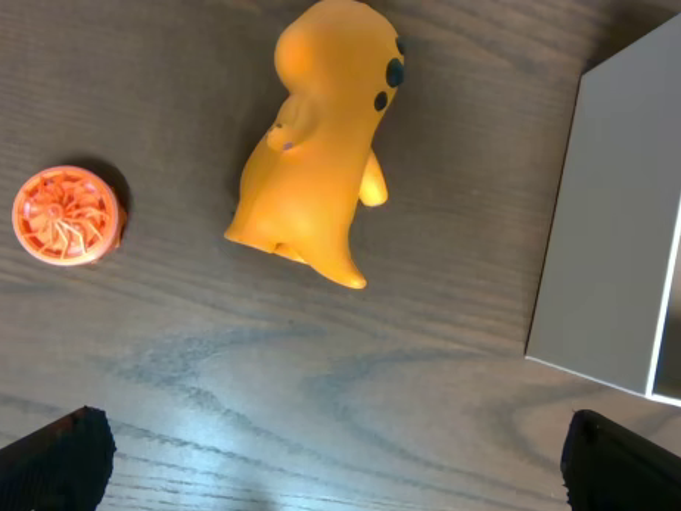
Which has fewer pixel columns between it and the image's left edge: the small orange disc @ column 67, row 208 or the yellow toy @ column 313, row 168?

the small orange disc

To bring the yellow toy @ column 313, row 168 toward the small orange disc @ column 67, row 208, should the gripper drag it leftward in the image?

yes

